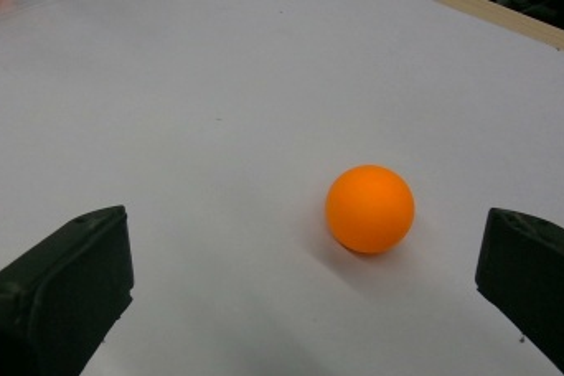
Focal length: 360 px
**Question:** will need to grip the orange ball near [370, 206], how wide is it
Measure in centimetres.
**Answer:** about 4 centimeters

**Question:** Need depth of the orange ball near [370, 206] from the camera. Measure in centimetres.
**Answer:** about 15 centimeters

